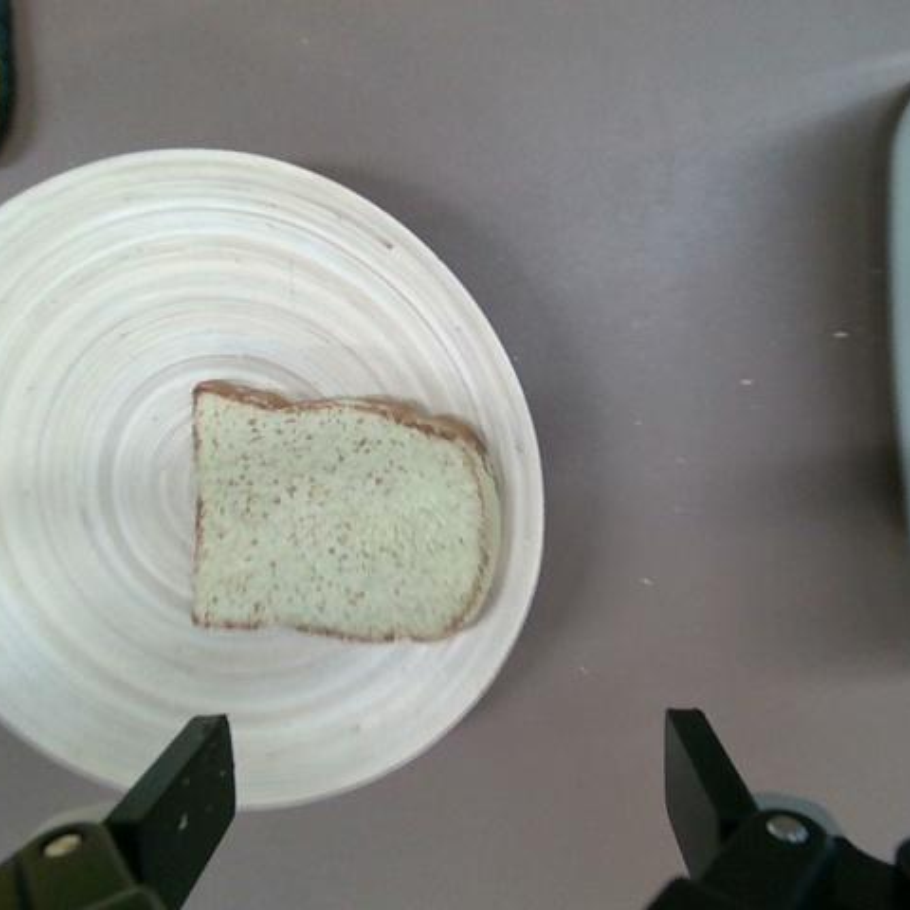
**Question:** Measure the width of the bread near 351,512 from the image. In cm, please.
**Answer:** About 14.3 cm, judging by the image.

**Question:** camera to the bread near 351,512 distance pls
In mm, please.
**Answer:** Approximately 332 mm.

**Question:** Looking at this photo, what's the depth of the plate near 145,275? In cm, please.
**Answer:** 32.9 cm, roughly.

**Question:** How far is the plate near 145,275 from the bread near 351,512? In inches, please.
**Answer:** It comes to 5.6 in.

